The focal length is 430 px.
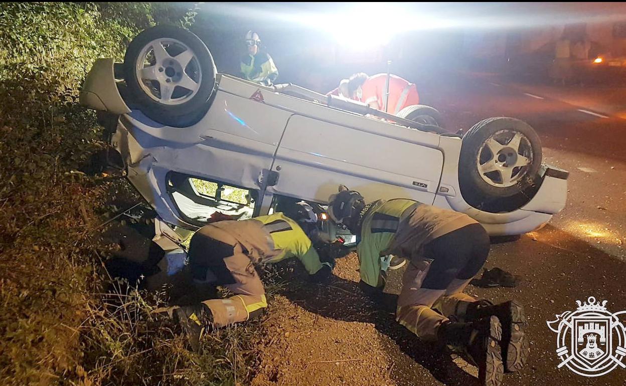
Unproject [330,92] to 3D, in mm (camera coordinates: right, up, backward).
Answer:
(247, 1388, -5922)

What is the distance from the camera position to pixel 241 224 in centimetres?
306

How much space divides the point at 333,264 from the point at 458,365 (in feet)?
4.40

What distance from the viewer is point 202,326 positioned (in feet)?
8.73

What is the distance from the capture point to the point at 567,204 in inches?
213

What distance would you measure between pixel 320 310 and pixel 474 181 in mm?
1671

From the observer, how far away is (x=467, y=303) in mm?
2914

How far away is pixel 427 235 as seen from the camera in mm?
2752

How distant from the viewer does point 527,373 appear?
2855 millimetres

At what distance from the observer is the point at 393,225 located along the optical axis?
2928 millimetres

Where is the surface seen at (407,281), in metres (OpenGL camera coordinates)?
(0.64, -0.61, -2.92)

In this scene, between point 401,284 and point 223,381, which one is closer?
point 223,381

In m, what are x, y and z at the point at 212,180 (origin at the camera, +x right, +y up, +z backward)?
(-0.82, 0.11, -3.51)

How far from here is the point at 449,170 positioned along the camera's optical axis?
144 inches

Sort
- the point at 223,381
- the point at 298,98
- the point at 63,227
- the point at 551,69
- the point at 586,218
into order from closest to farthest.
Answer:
the point at 223,381, the point at 63,227, the point at 298,98, the point at 586,218, the point at 551,69

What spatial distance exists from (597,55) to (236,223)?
16438 millimetres

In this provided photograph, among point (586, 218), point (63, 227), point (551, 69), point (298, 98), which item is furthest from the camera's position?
point (551, 69)

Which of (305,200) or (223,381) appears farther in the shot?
(305,200)

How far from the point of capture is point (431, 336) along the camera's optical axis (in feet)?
8.95

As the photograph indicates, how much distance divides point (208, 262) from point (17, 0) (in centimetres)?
435

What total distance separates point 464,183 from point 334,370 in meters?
1.90

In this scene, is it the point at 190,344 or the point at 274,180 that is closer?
the point at 190,344

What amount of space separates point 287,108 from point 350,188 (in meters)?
0.84
